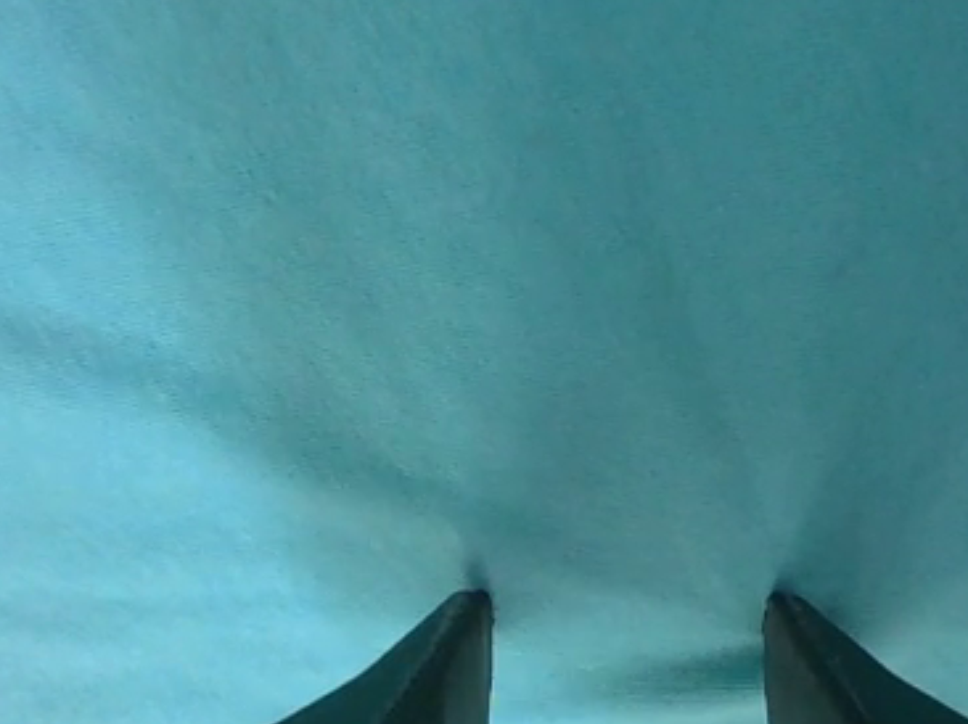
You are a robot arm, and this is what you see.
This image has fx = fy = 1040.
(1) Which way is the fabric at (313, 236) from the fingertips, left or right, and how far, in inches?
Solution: 1.4 in left.
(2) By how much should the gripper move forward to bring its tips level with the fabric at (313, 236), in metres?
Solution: 0.017 m or so.
